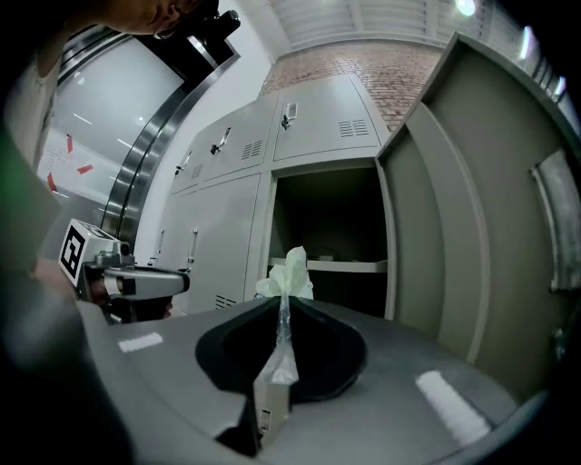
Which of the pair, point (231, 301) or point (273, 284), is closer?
point (273, 284)

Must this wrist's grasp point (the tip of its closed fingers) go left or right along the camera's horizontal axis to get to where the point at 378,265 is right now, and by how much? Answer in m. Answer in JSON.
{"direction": "right", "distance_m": 0.181}

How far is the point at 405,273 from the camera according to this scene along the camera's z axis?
0.563 feet

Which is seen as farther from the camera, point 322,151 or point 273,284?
point 322,151

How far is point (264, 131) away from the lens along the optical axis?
38.5 cm

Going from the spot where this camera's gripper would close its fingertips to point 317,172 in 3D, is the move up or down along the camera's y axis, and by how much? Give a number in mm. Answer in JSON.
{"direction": "up", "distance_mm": 190}

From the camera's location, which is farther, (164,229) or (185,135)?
(185,135)

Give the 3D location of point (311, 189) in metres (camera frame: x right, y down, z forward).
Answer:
(0.063, -0.120, 0.390)

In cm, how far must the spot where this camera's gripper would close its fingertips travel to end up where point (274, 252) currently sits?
23.9

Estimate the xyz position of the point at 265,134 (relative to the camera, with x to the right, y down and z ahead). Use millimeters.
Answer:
(-78, -300, 377)

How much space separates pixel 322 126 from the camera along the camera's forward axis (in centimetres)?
30.8

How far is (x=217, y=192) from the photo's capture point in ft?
1.27

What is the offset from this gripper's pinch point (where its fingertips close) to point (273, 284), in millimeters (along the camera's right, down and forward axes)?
(-7, -6, 7)

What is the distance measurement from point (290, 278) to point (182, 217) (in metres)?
0.53

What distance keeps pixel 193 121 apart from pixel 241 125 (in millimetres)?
553

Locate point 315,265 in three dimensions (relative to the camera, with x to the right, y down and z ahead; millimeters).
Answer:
(53, 74, 279)

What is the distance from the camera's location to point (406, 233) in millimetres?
177

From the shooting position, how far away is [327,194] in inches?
16.24

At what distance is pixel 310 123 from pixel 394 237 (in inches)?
13.90

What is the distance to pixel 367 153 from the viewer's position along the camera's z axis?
24.9 centimetres

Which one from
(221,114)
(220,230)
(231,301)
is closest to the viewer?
(231,301)

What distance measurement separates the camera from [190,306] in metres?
0.33

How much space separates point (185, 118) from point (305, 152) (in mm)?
897

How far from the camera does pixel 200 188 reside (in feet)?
1.42

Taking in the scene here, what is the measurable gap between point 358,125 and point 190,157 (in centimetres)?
74.7

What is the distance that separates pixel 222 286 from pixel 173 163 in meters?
0.75

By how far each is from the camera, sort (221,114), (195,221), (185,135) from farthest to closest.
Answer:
1. (221,114)
2. (185,135)
3. (195,221)
